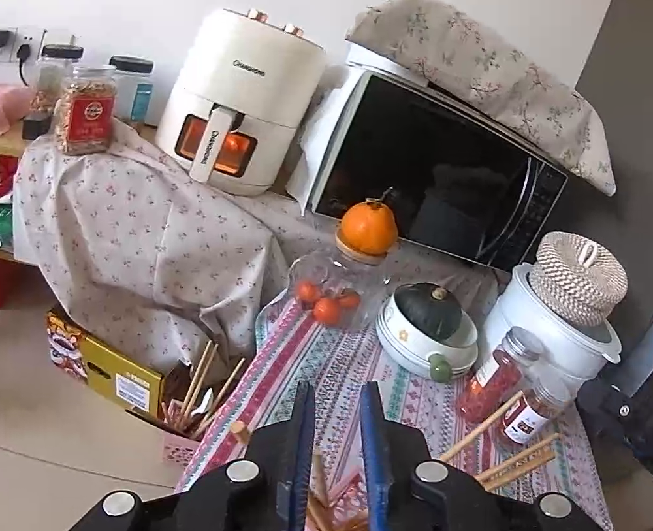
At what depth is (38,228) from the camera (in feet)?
1.807

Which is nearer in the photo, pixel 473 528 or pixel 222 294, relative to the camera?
pixel 473 528

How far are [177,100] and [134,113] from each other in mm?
156

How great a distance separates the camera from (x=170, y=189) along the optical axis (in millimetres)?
615

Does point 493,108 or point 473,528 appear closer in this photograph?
point 473,528

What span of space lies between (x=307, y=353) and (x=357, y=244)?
16.7 cm

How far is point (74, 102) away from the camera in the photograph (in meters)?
0.521

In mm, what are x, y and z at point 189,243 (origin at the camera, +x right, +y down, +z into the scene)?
(-221, -37, 626)

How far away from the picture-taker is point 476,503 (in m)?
0.064

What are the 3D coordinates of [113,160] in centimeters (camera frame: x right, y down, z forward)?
(-35.9, -18.2, 59.9)

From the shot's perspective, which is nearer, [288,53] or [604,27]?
[288,53]

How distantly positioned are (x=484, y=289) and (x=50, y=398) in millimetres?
925

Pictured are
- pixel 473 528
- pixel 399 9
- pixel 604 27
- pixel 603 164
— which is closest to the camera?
pixel 473 528

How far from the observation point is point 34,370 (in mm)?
653

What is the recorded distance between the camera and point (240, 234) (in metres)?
0.647

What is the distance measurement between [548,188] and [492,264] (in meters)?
0.193

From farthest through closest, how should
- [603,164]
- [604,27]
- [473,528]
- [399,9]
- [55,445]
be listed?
[604,27] → [603,164] → [55,445] → [399,9] → [473,528]

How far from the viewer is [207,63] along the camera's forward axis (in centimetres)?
57.6

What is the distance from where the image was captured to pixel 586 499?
44.9 centimetres

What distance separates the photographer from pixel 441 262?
763mm

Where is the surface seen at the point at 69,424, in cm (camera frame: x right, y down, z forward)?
(-48.4, 28.5, 59.6)

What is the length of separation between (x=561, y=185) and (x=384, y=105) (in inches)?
15.91

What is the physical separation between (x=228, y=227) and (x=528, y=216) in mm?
557
